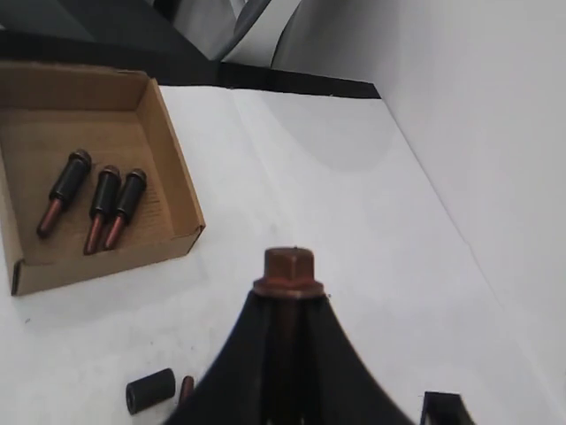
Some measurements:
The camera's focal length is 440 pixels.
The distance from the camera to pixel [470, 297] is 49 centimetres.
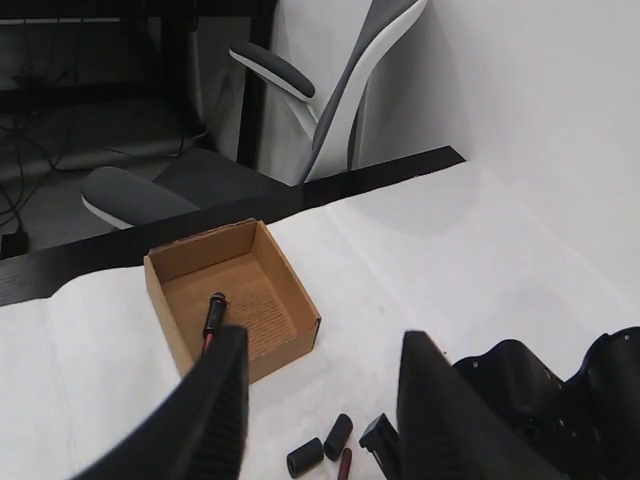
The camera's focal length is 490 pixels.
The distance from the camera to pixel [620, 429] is 25 centimetres.
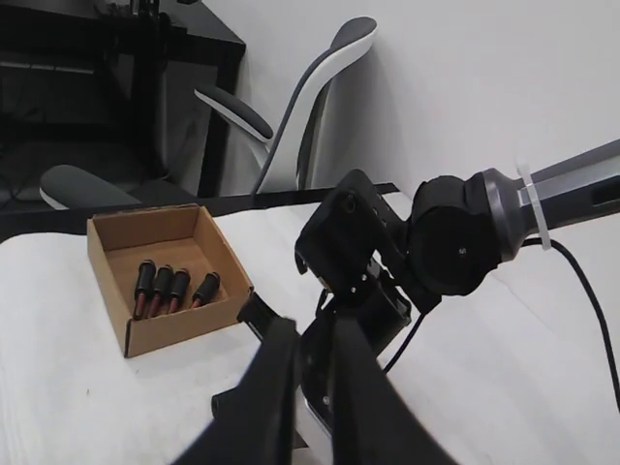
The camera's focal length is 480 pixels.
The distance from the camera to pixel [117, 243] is 53 centimetres.
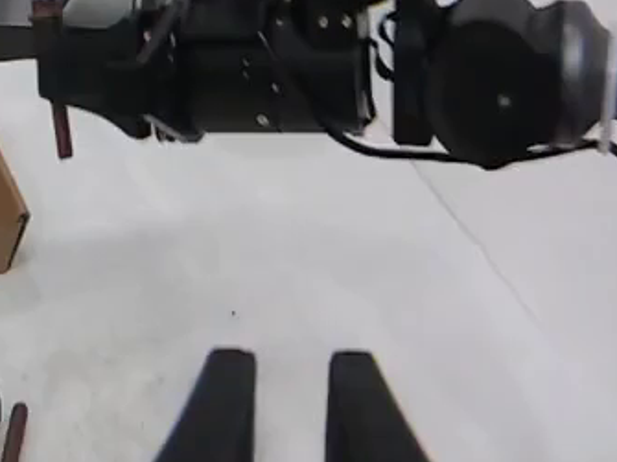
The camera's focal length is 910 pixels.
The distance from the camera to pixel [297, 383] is 56 centimetres.
